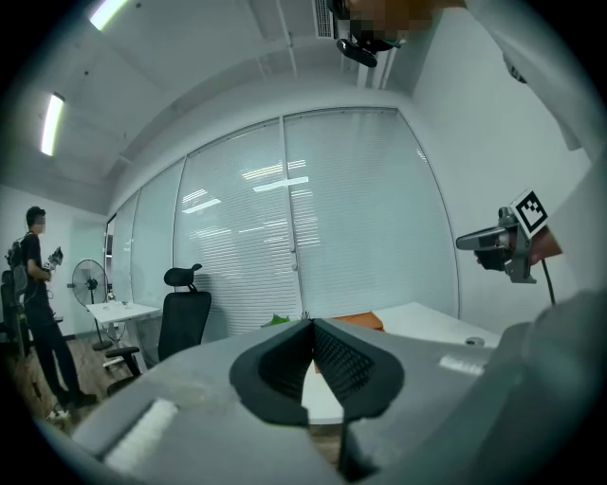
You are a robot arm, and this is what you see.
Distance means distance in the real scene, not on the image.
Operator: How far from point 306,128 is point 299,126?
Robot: 0.070 m
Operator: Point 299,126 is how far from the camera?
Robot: 0.956 m
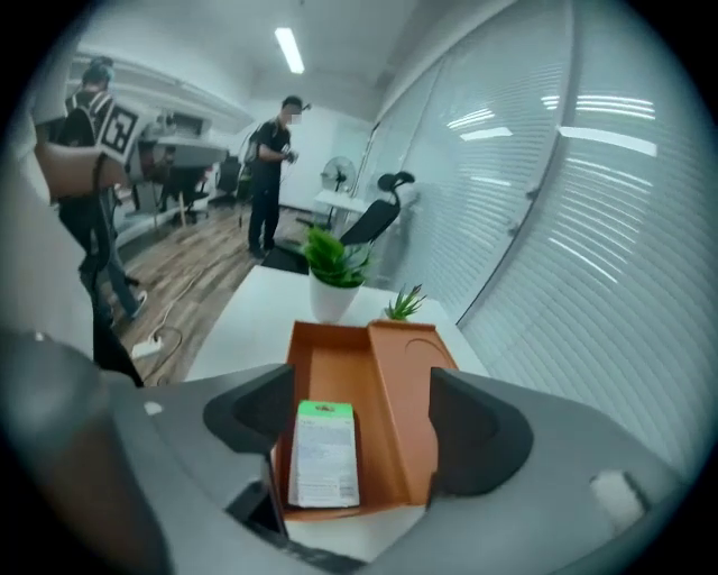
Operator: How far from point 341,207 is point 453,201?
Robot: 1.197 m
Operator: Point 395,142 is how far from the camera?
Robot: 1.395 m
